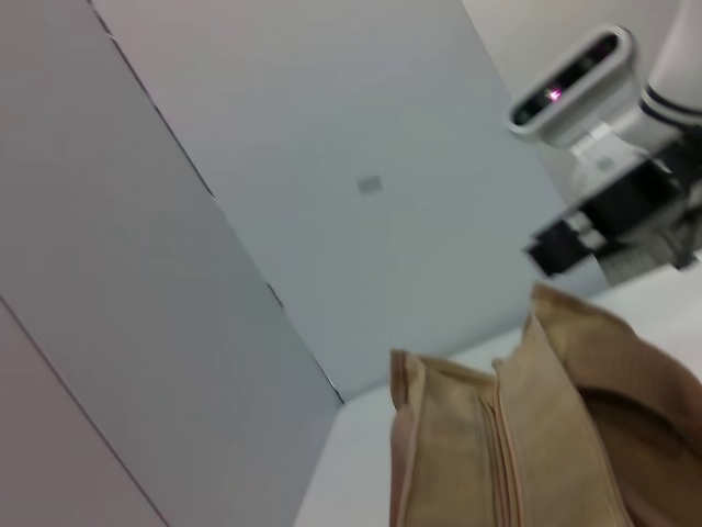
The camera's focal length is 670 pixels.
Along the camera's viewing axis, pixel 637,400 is 11.4 in out.
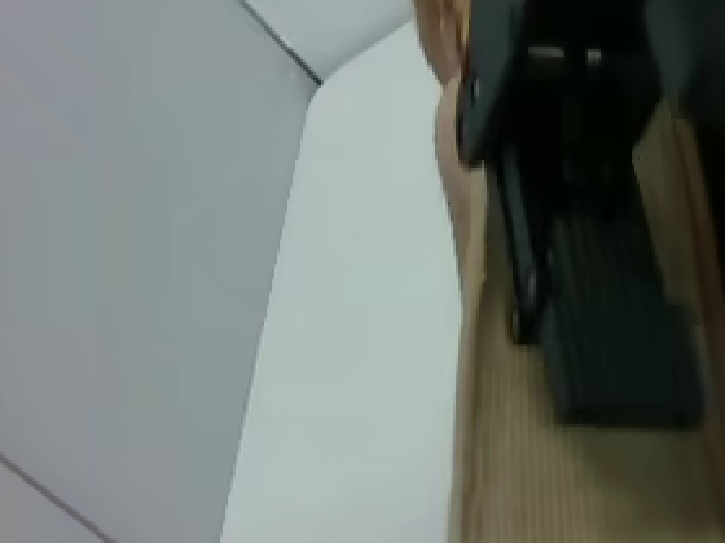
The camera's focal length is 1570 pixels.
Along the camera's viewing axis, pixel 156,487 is 25.9 in out.
